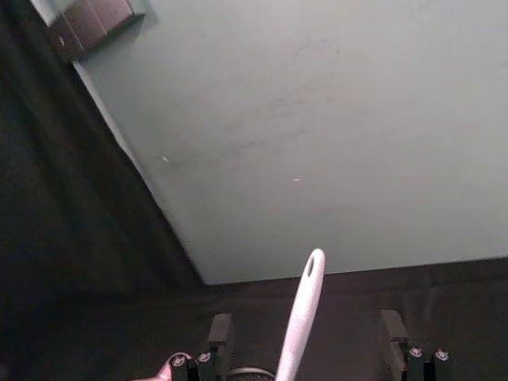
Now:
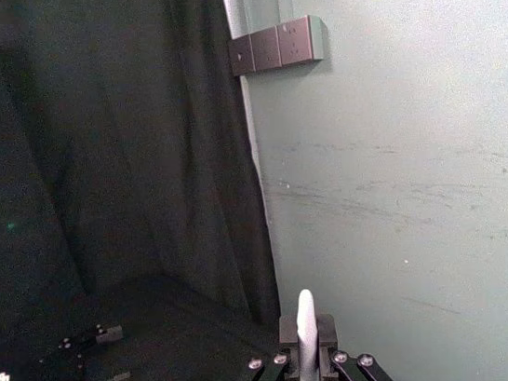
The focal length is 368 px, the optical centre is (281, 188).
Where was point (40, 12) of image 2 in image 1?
out of view
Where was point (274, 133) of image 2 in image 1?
[131, 110]
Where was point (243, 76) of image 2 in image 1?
[76, 63]
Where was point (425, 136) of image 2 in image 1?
[264, 50]
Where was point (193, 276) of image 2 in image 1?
[101, 289]
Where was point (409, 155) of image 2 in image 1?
[258, 74]
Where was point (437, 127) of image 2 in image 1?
[270, 36]
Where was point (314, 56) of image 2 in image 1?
[133, 10]
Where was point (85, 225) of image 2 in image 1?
out of view
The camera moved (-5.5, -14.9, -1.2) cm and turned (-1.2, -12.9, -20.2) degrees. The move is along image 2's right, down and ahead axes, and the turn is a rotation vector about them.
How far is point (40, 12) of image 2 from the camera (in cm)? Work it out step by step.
Match in image 1: out of view, so can't triangulate
Depth ≈ 75.0 cm
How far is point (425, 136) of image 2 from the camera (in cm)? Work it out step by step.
Match in image 1: (264, 50)
Lens distortion: small
Without the rotation = (264, 50) rotated by (1.2, 12.9, 20.2) degrees = (399, 55)
Disparity in y = 55 - 136 = -81 px
Pixels from centre = 55 - 188 = -133 px
Depth = (focal length · move down - pixels from centre · move ahead) / disparity = (368 · (-14.9) - (-133) · (-1.2)) / (-81) = (-5483.2 - 159.6) / (-81) = -5642.8 / (-81) = 69.7 cm
